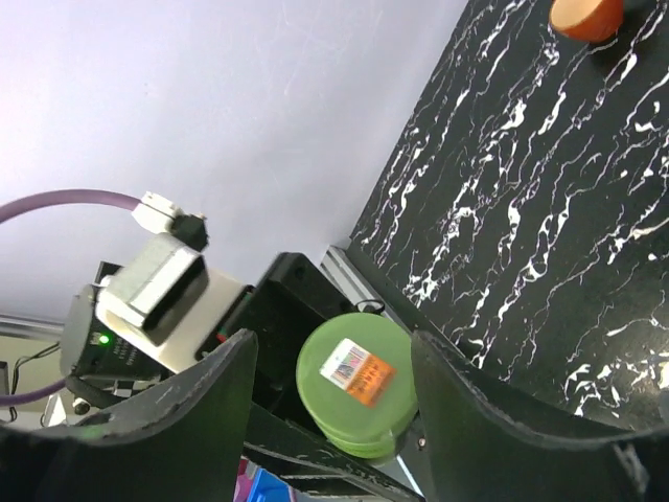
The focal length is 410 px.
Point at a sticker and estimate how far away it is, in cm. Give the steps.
Pixel: (351, 368)
Edges: (333, 354), (383, 389)
Size in pixels = √((383 - 333)² + (389 - 354)²) = 61 px
Actual size ≈ 2.4 cm
Distance from the camera = focal length · actual size / size in pixels = 410 · 2.4 / 61 = 16.1 cm
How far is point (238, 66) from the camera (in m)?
0.638
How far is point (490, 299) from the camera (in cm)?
49.0
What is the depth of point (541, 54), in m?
0.520
